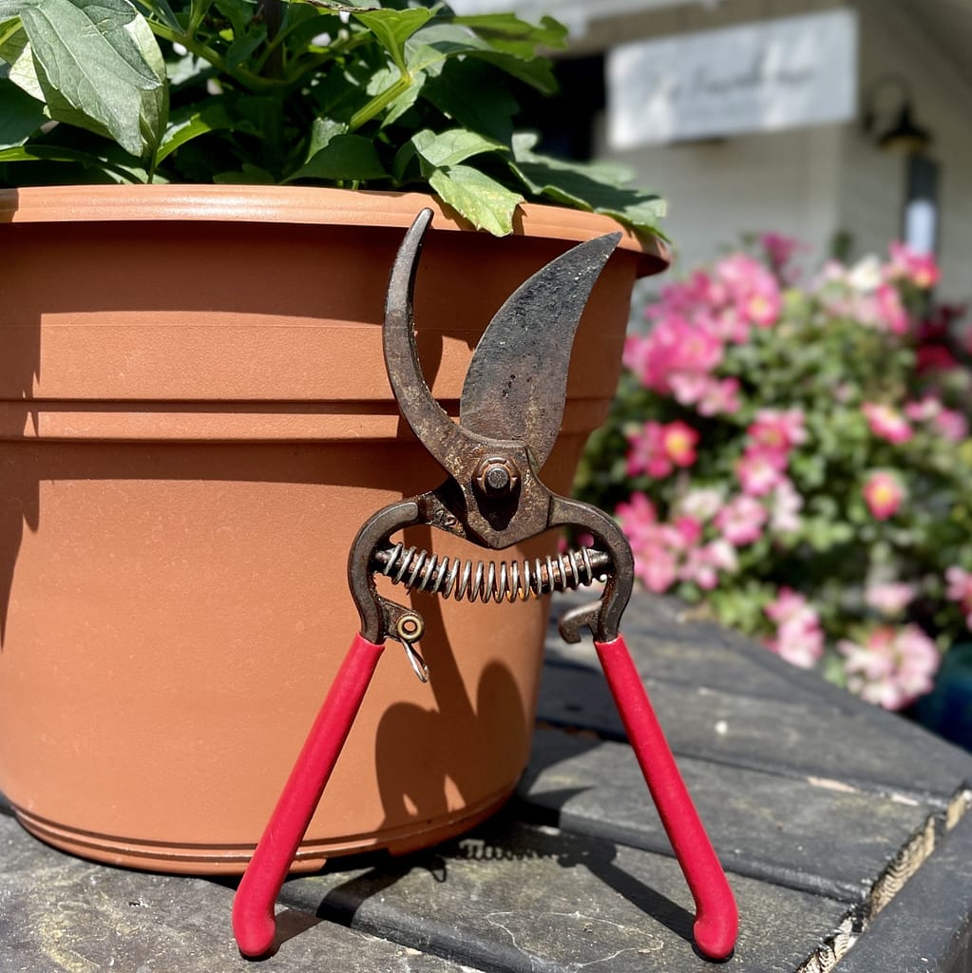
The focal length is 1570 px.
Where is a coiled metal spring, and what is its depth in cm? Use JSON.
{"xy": [490, 573], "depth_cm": 44.5}
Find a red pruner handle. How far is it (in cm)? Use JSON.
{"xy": [674, 805], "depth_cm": 44.0}
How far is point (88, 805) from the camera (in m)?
0.472
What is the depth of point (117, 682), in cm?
46.1
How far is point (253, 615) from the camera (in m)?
0.456
